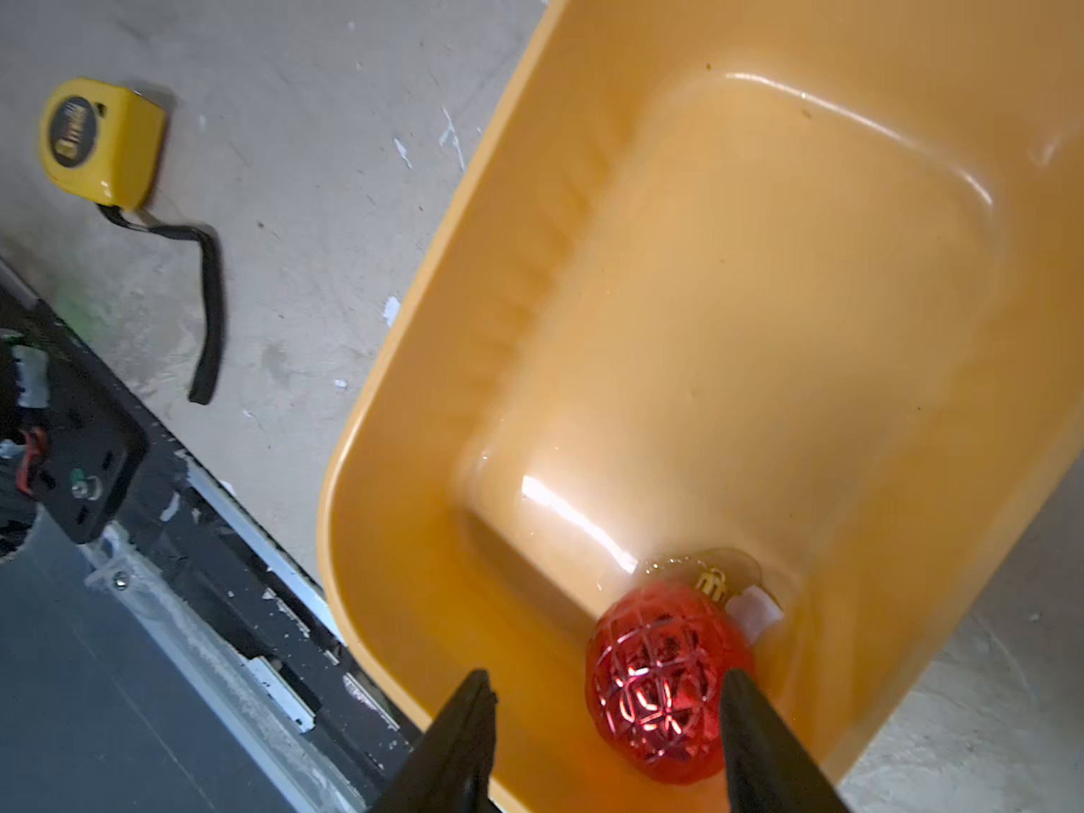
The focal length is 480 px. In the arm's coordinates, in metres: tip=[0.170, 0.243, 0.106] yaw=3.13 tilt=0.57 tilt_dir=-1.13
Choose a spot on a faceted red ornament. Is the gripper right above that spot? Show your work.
Faceted red ornament: pixel (666, 645)
Where the gripper would land: (655, 610)
Gap right in the picture ≈ 0.004 m
Gap up in the picture ≈ -0.007 m
Picture right, in the arm's axes = (cos(yaw), sin(yaw)) = (cos(3.13), sin(3.13)) = (-1.000, 0.012)
Picture up, in the arm's axes = (-sin(yaw), cos(yaw)) = (-0.012, -1.000)
Move = gap right * picture right + gap up * picture up = 0.004 * (-1.000, 0.012) + (-0.007) * (-0.012, -1.000) = (-0.004, 0.007) m
Target = tip + move = (0.170, 0.243) + (-0.004, 0.007) = (0.166, 0.250) m
Distance to move = sqrt((-0.004)^2 + 0.007^2) = 0.008 m
Lined up (within 0.02 m)? 0.008 < 0.02, so yes
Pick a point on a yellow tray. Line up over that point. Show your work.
Yellow tray: pixel (828, 244)
Where the gripper would land: (655, 610)
Gap right in the picture ≈ 0.056 m
Gap up in the picture ≈ 0.116 m
Picture right, in the arm's axes = (cos(yaw), sin(yaw)) = (cos(3.13), sin(3.13)) = (-1.000, 0.012)
Picture up, in the arm's axes = (-sin(yaw), cos(yaw)) = (-0.012, -1.000)
Move = gap right * picture right + gap up * picture up = 0.056 * (-1.000, 0.012) + 0.116 * (-0.012, -1.000) = (-0.057, -0.115) m
Target = tip + move = (0.170, 0.243) + (-0.057, -0.115) = (0.113, 0.128) m
Distance to move = sqrt((-0.057)^2 + (-0.115)^2) = 0.128 m
Lined up before moving (within 0.02 m)? 0.128 >= 0.02, so no
